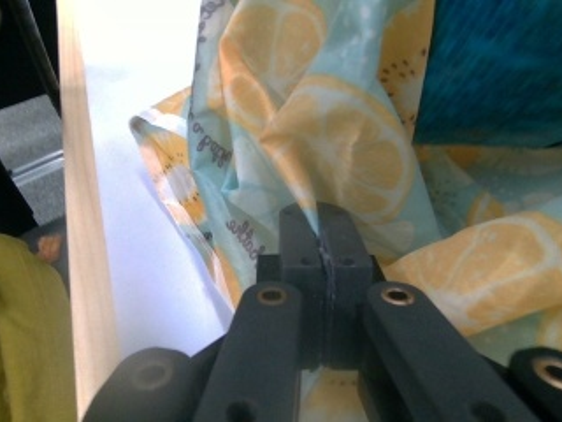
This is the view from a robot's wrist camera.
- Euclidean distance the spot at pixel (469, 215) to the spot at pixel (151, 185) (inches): 6
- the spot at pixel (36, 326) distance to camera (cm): 26
